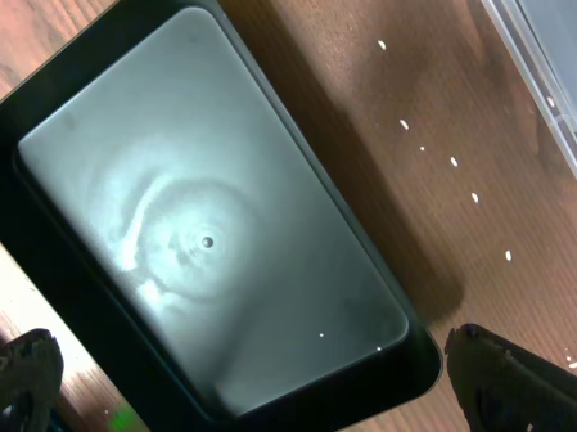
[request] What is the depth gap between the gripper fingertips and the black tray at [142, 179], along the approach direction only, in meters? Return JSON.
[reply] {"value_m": 0.178}
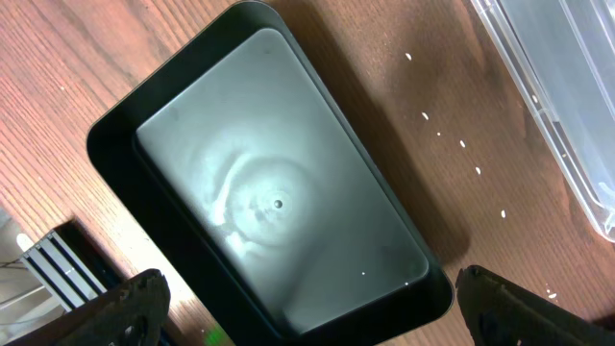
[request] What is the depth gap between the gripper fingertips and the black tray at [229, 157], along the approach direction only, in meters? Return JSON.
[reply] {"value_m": 0.178}
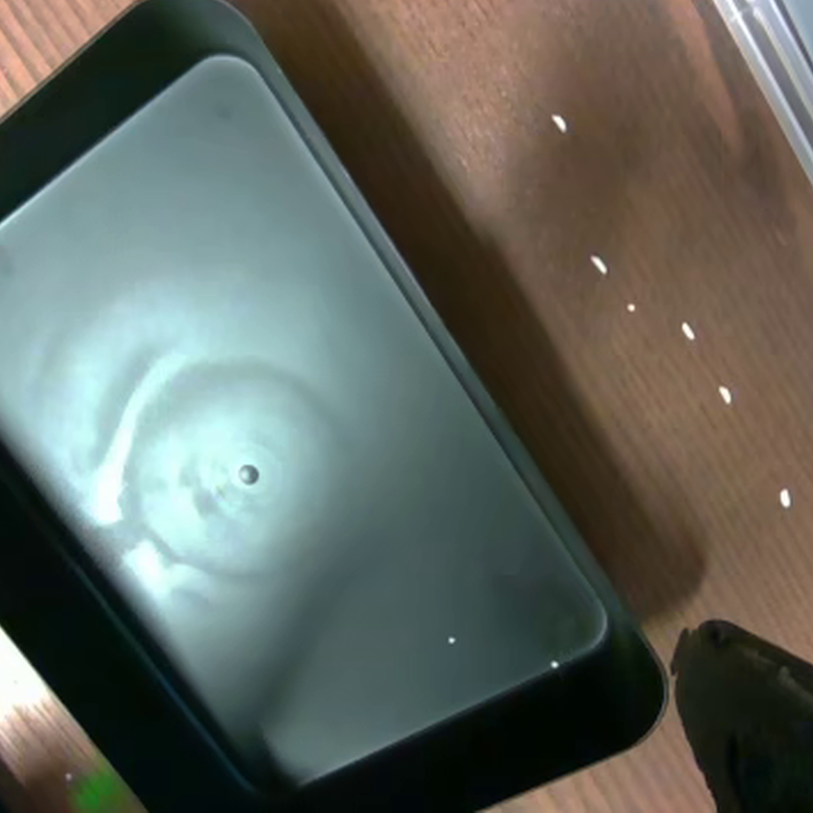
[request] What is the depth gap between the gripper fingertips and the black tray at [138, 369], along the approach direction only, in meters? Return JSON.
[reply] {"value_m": 0.177}
